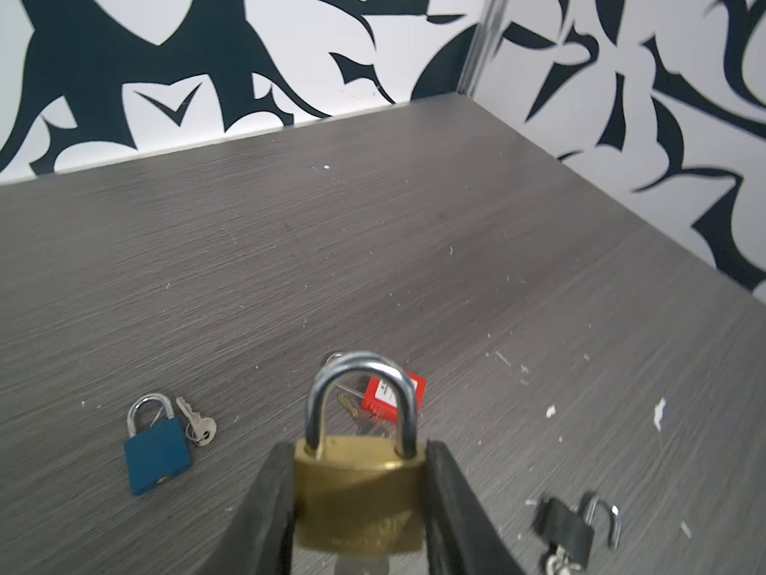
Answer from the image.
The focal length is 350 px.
[request] Would you mind estimating how wide the brass padlock at 359,476 is? Use m.
[reply] 0.034
[request] Whats the length of the brass padlock at 359,476
Use m.
[reply] 0.050
[request] Can u tell how long the blue padlock at 156,450 is
Use m.
[reply] 0.068
